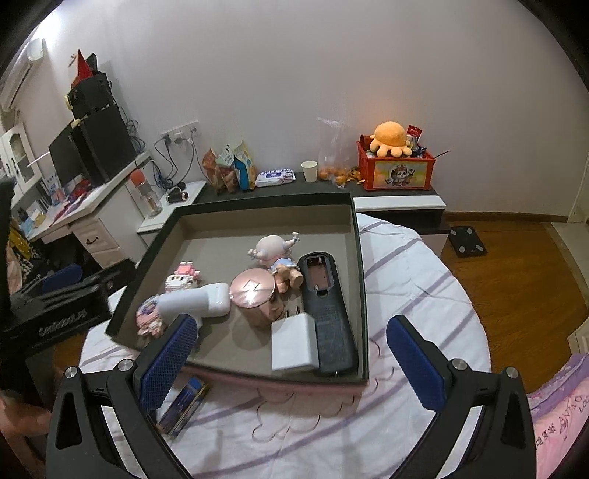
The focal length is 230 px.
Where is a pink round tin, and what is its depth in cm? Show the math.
Location: (252, 291)
Edges: (240, 311), (275, 283)
Span in the image = sqrt((275 - 240)**2 + (311 - 283)**2) = 45 px
True span ~ 4.2 cm
Distance = focal length * true span / span in the image = 230 * 4.2 / 45 = 21.5 cm
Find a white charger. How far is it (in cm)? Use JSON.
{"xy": [295, 343], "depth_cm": 19.1}
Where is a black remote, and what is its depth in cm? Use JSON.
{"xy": [328, 313], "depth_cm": 22.2}
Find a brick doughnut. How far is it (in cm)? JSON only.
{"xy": [147, 317], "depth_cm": 23.2}
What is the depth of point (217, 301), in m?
0.247
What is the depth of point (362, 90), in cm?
80.3
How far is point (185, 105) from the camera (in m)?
0.886
